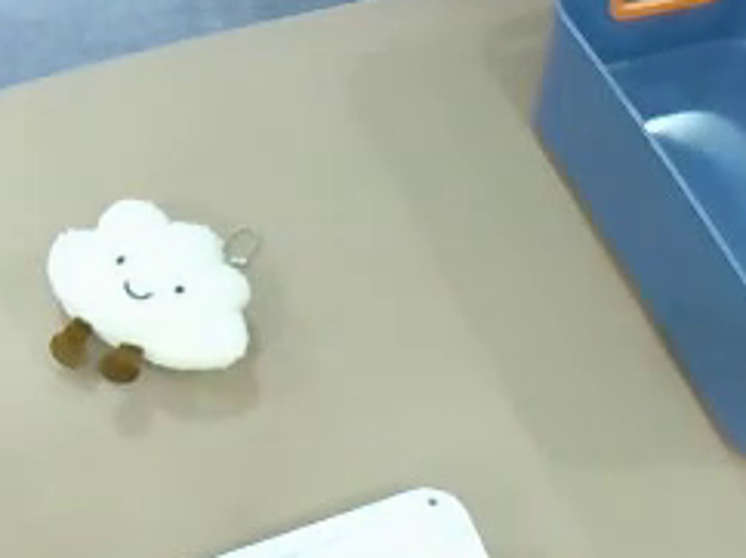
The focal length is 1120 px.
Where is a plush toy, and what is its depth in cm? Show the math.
Position in the image: (146, 285)
Edges: (57, 294), (248, 286)
Span in the image = sqrt((248 - 57)^2 + (294 - 286)^2) = 191 px
Actual span: about 9.0 cm
Depth = focal length * actual span / span in the image = 1120 * 9.0 / 191 = 52.8 cm
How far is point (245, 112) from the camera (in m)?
0.604
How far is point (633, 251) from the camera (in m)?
0.570
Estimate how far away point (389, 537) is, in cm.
45.1
